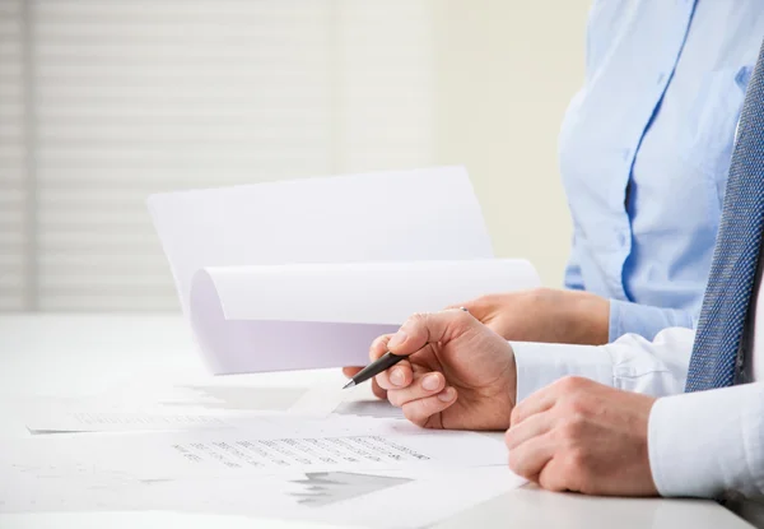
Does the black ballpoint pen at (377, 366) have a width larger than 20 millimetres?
no
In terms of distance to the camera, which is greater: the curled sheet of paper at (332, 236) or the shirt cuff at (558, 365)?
Measured from the camera, the farther of the curled sheet of paper at (332, 236) and the shirt cuff at (558, 365) is the curled sheet of paper.
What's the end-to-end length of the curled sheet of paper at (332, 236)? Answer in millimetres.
Measured end to end, the curled sheet of paper at (332, 236) is approximately 286 millimetres.
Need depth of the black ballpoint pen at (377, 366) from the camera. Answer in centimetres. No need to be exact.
The camera is separated from the black ballpoint pen at (377, 366) by 99 centimetres.
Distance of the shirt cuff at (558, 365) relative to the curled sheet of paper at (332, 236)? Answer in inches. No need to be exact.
The curled sheet of paper at (332, 236) and the shirt cuff at (558, 365) are 11 inches apart.
